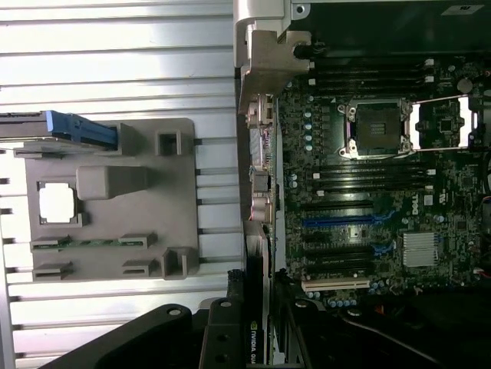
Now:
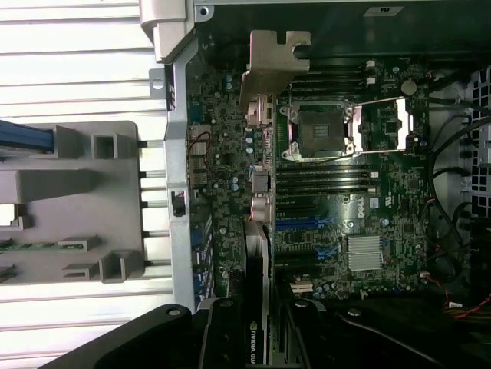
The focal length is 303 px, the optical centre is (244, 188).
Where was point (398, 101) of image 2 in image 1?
[461, 99]
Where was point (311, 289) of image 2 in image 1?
[367, 285]
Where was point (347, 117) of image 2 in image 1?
[403, 115]
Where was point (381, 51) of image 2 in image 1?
[438, 50]
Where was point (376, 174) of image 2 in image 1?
[433, 172]
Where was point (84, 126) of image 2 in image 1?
[142, 123]
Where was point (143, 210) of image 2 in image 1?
[199, 207]
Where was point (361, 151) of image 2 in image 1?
[418, 149]
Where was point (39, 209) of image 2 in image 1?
[96, 206]
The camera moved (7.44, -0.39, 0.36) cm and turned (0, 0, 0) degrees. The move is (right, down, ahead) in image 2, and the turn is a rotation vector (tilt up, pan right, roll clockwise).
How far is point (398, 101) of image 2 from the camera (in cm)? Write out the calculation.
In image 1: (461, 99)
Lens distortion: small
Without the rotation = (461, 99) rotated by (0, 0, 0) degrees = (461, 99)
Shift in x = 461 - 398 = 63 px
Pixels from centre = 461 - 244 = 217 px
Depth = (focal length · move right - pixels from centre · move ahead) / shift = (303 · 7.44 - 217 · 0.36) / 63 = (2254.32 - 78.12) / 63 = 2176.2 / 63 = 34.5 cm
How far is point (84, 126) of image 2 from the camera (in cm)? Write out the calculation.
In image 1: (142, 123)
Lens distortion: small
Without the rotation = (142, 123) rotated by (0, 0, 0) degrees = (142, 123)
Shift in x = 142 - 84 = 58 px
Pixels from centre = 142 - 244 = -102 px
Depth = (focal length · move right - pixels from centre · move ahead) / shift = (303 · 7.44 - (-102) · 0.36) / 58 = (2254.32 - (-36.72)) / 58 = 2291.04 / 58 = 39.5 cm
